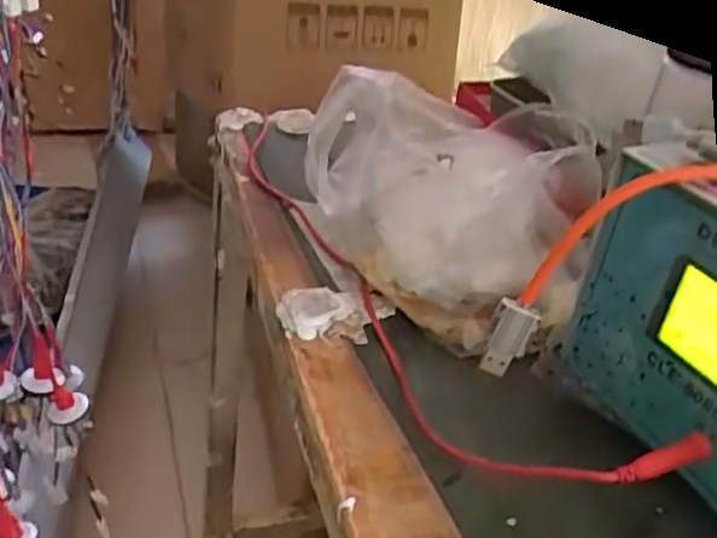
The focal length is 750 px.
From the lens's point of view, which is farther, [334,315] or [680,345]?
[334,315]

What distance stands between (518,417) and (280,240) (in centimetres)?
22.9

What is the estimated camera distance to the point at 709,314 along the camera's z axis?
12.07 inches

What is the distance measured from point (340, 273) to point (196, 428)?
3.573 feet

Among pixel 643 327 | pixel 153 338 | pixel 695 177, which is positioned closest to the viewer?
pixel 695 177

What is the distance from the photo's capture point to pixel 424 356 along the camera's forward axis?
410mm

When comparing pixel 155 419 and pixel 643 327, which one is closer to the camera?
pixel 643 327

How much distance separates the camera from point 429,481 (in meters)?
0.33

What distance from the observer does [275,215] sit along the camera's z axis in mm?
544

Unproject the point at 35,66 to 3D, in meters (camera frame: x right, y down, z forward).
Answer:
(-0.671, -0.420, 1.549)

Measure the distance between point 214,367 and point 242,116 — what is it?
32.3cm

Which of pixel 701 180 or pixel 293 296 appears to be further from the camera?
pixel 293 296

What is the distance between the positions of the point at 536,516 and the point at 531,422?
0.08m

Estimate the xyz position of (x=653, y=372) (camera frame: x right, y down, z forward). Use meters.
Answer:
(0.133, 0.046, 0.335)

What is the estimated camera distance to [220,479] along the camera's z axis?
879 mm

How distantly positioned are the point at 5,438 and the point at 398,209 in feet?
1.56

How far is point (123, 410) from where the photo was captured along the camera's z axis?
1.40 m

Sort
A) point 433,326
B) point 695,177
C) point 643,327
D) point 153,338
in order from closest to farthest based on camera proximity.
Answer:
point 695,177, point 643,327, point 433,326, point 153,338

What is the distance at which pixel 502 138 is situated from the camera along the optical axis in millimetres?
456

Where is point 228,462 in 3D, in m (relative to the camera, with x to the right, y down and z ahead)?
(-0.151, 0.225, 0.865)

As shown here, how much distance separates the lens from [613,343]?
352mm

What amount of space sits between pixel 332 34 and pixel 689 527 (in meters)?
1.12

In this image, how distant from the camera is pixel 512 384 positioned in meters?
0.40
